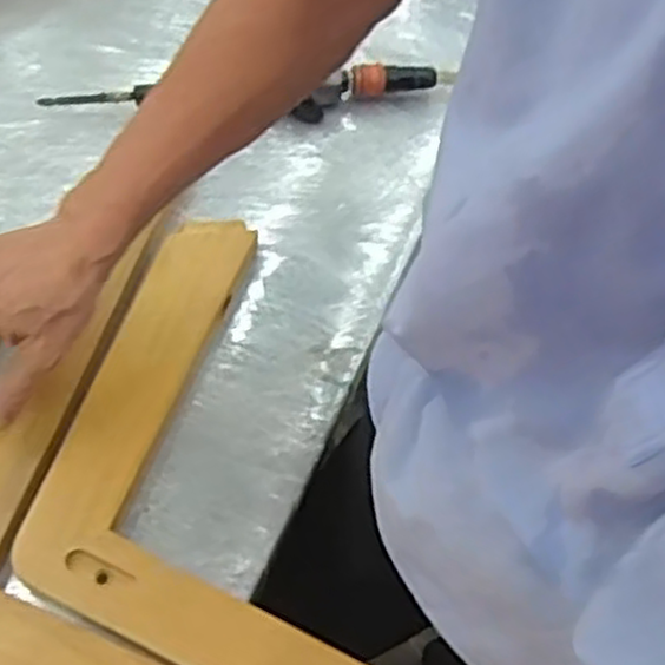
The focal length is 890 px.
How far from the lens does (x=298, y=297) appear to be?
0.70 m

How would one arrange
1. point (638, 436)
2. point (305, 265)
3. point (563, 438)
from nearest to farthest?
point (638, 436) < point (563, 438) < point (305, 265)

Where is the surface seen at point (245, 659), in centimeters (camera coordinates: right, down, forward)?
(-5.4, 20.3, 54.8)

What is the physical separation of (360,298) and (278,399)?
111 mm

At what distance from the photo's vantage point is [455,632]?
524 mm

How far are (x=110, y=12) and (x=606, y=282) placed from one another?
2.214 feet

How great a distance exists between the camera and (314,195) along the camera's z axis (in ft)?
2.45

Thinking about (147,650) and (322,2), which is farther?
(147,650)

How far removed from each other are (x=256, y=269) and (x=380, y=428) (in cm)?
20.5

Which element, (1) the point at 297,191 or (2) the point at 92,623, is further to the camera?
(1) the point at 297,191

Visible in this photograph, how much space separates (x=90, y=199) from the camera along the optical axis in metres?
0.53

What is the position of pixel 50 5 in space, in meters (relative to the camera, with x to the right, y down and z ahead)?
(-0.265, -0.307, 0.833)

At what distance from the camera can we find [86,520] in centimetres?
57.5

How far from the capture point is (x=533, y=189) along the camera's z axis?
29.1cm

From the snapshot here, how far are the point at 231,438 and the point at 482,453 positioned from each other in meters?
0.26

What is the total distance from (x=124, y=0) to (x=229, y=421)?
0.45 metres

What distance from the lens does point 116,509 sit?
22.93 inches

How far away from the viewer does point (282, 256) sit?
0.71 metres

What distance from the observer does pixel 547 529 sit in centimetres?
40.2

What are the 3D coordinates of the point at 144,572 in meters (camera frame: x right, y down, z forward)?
(-0.121, 0.155, 0.568)

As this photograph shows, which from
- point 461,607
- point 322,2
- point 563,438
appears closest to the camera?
point 563,438

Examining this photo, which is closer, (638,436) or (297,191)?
(638,436)

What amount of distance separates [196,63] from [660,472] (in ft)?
1.02
